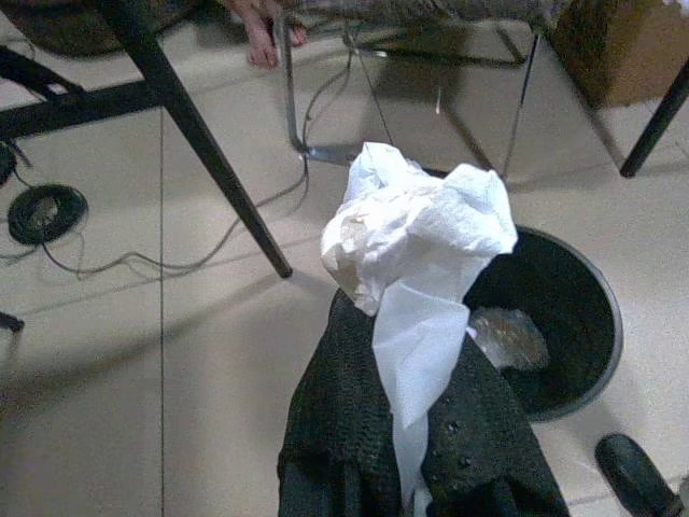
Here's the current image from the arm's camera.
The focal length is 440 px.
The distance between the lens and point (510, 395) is 6.8 centimeters.
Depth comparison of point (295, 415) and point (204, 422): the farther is point (204, 422).
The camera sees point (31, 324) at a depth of 86.5 centimeters.
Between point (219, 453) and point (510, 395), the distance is 74.6 centimeters.
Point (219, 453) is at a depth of 71.2 centimeters.
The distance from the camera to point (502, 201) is 6.2 centimeters.
